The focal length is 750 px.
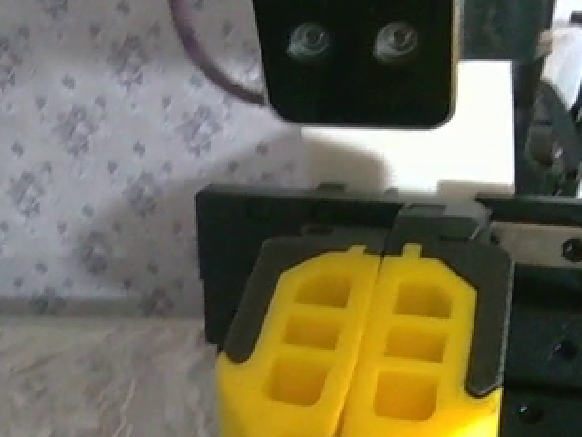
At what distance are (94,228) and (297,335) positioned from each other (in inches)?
25.03

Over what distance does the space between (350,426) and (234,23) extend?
1.874ft

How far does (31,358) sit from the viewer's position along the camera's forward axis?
65.1 cm

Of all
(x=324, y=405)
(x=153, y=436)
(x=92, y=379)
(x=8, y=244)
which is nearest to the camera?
(x=324, y=405)

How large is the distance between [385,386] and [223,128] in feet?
1.904

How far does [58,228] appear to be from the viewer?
746mm

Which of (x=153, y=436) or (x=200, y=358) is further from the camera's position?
(x=200, y=358)

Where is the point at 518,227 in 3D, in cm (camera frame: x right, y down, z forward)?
(5.3, 0.2, 17.4)

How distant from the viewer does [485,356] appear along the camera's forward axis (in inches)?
5.06

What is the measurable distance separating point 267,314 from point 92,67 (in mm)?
576

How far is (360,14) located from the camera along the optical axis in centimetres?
15.1

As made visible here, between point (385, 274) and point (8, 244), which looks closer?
point (385, 274)

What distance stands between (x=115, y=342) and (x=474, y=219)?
56.0 centimetres

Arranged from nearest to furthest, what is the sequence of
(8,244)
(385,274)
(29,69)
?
1. (385,274)
2. (29,69)
3. (8,244)

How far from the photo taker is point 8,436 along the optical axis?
1.857 feet

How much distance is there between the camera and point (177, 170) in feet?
2.335

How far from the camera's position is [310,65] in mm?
161

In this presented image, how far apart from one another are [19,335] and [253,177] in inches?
10.34

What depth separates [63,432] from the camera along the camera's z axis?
57.0 centimetres

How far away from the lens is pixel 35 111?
0.691 metres

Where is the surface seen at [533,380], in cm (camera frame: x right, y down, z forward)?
(5.8, 3.9, 17.7)

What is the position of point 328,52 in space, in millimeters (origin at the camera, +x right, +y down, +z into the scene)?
(8, -35, 158)

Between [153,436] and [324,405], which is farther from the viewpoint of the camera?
[153,436]
